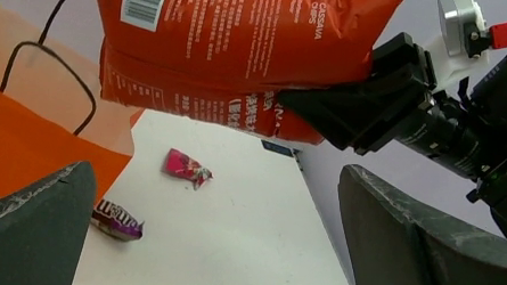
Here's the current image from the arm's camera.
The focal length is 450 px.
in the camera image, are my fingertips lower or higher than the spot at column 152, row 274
higher
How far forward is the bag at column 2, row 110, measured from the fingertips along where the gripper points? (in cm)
19.1 centimeters
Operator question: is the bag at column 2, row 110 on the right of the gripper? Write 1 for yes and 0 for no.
0
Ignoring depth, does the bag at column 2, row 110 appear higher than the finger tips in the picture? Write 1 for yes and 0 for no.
1
